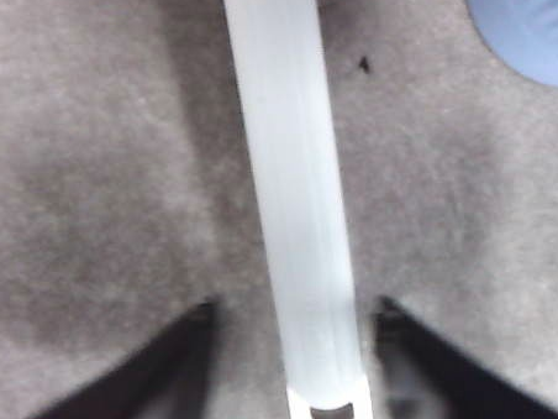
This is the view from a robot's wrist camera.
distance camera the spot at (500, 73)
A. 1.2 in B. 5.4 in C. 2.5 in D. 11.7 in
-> B
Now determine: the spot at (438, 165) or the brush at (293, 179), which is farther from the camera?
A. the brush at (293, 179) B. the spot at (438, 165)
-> B
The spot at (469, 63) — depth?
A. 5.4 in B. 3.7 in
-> A
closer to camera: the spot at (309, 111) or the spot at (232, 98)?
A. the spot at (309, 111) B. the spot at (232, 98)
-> A
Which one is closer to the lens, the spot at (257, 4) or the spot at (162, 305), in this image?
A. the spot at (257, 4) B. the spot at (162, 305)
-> A
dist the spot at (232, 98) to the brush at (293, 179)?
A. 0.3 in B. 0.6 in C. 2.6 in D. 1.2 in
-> D
